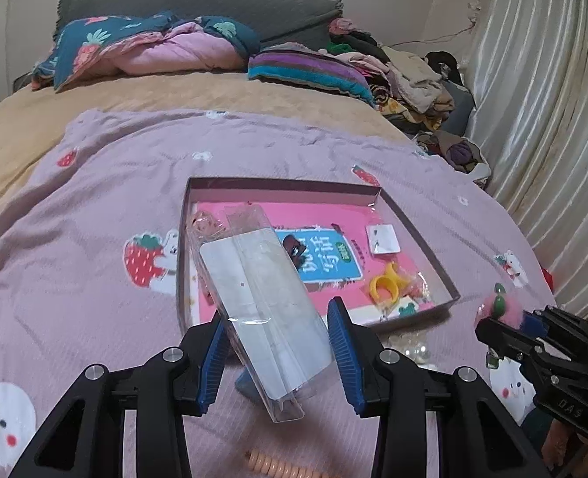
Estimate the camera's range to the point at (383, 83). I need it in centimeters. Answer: 144.5cm or so.
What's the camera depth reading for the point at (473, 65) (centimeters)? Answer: The camera is 134.8cm from the point at (473, 65).
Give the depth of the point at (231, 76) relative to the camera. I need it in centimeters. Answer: The depth is 101.2cm.
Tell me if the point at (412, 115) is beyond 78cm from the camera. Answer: yes
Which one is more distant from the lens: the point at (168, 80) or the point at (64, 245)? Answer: The point at (168, 80) is further.
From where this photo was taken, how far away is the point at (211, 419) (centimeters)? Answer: 16.6cm, roughly.
